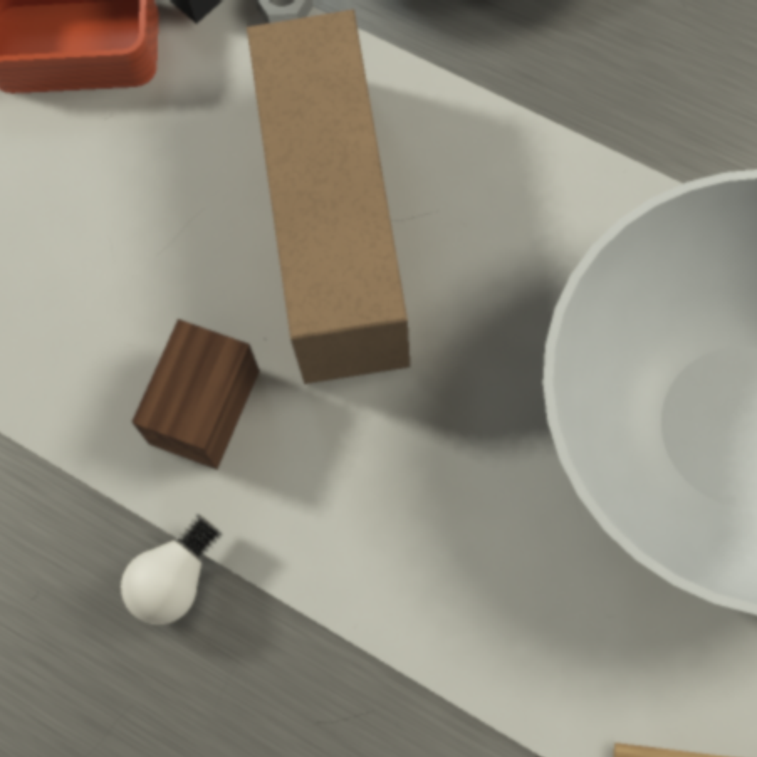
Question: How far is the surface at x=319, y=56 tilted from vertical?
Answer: 90 deg.

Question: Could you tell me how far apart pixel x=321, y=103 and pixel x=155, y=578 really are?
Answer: 0.169 meters.

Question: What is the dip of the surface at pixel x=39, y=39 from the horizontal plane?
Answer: 0 deg.

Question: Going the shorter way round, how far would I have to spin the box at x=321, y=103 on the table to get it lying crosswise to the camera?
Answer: 81 deg.

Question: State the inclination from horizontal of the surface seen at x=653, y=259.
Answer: 59 deg.

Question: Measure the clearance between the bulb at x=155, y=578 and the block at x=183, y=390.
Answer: 0.019 meters.

